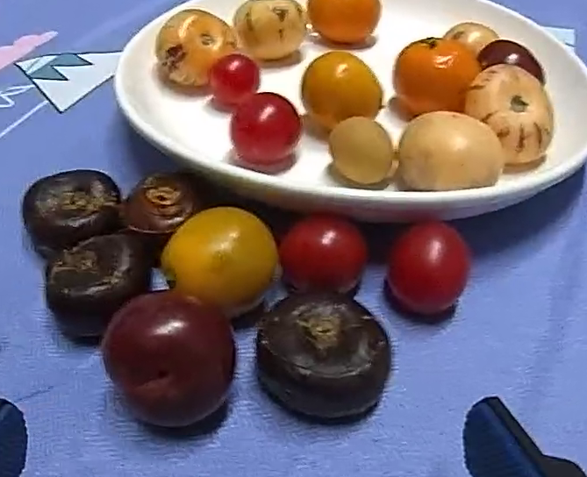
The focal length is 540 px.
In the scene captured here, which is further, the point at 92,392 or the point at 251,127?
the point at 251,127

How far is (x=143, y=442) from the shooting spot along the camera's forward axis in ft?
0.506

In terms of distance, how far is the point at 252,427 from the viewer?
6.29 inches

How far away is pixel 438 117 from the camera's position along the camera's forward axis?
0.213 meters

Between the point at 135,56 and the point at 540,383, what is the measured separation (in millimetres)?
251

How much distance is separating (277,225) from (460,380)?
0.096 m

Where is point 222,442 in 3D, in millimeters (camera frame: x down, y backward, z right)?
(62, -155, -21)

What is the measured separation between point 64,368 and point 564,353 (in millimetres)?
180

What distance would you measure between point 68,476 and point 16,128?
0.227m

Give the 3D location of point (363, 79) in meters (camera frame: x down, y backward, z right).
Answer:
(-0.072, -0.237, 0.033)

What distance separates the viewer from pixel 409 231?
185mm

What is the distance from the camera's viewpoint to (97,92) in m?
0.316

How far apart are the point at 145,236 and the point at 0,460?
0.388 feet

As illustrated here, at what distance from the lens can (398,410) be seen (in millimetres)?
163

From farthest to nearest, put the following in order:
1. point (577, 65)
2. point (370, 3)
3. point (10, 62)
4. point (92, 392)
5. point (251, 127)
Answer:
point (10, 62) > point (370, 3) > point (577, 65) > point (251, 127) > point (92, 392)

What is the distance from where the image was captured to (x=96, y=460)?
0.149 metres

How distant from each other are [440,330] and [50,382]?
0.455 feet

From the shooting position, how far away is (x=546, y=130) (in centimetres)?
22.2

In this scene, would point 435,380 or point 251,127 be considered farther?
point 251,127

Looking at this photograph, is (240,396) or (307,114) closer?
(240,396)

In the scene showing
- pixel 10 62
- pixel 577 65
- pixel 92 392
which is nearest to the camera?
pixel 92 392

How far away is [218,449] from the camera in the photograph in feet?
0.505

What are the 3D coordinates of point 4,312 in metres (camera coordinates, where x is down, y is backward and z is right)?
(0.029, -0.190, -0.114)
